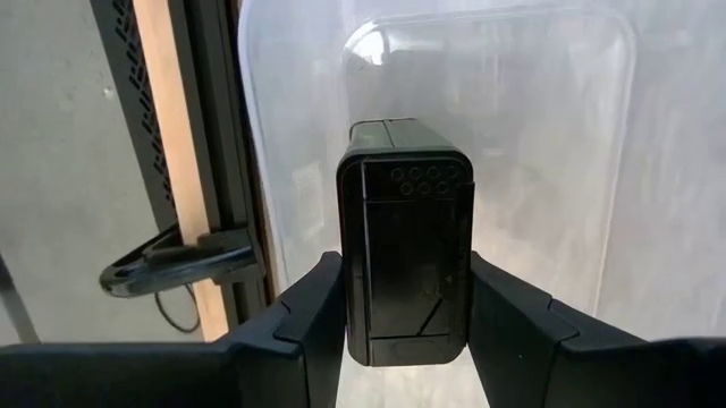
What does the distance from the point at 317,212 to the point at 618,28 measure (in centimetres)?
15.1

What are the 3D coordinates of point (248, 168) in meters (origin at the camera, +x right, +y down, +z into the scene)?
(-0.057, -0.020, 0.179)

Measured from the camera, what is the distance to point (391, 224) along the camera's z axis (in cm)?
8.5

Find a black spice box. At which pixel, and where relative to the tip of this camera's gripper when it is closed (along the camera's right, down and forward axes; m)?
(406, 261), offset (0.000, -0.007, -0.022)

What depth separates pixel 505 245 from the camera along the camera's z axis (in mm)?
182

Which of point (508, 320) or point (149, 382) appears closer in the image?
point (149, 382)

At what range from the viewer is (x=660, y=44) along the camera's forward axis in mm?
147

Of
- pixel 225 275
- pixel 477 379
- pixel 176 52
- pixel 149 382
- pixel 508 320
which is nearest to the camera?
pixel 149 382

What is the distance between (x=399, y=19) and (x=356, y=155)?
0.318 feet

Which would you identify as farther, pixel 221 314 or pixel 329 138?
pixel 221 314

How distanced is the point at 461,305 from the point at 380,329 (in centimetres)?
2.1

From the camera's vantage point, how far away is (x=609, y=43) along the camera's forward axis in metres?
0.148

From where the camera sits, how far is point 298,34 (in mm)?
156

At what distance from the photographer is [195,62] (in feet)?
0.517

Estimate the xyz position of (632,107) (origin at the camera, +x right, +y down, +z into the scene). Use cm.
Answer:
(11.4, -4.4, 15.6)

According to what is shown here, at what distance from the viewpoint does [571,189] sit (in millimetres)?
170

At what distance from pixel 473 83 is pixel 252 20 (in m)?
0.098

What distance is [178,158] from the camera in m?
0.170

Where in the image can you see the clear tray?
(567,136)
